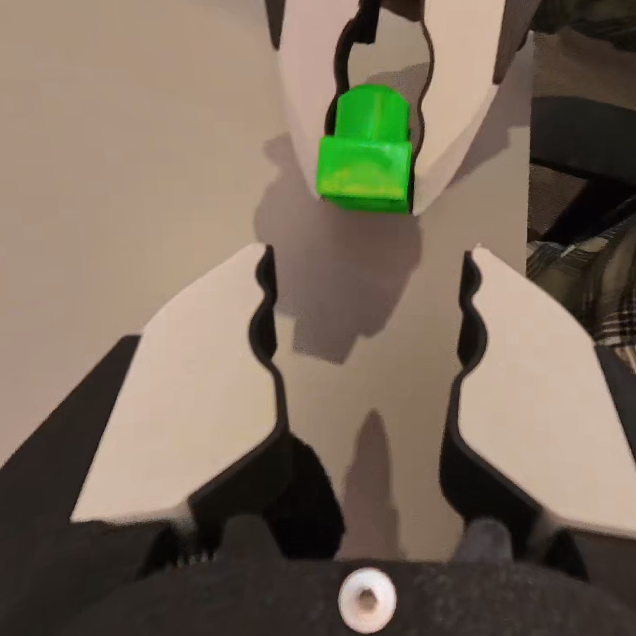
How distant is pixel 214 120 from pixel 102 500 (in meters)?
0.282

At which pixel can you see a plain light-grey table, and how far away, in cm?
(32, 152), 27.8 cm

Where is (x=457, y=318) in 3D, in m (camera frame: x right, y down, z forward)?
(0.094, 0.000, 0.298)

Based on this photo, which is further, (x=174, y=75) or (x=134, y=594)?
(x=174, y=75)

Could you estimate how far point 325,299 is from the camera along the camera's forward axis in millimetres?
287

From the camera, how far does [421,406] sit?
0.925 ft

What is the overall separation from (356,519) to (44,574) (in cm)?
22.4

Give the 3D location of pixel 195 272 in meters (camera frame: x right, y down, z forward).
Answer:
(-0.069, -0.028, 0.278)

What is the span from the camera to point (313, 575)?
0.054m

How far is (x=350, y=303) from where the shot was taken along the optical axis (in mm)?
289

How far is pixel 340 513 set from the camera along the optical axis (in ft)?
0.860

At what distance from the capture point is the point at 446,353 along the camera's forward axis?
0.292 metres

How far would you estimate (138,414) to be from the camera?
8.0cm

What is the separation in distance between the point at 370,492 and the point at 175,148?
23.7 cm

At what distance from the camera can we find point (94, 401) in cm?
8.3

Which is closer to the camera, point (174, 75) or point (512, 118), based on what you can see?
point (174, 75)

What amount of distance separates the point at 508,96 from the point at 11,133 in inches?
13.54
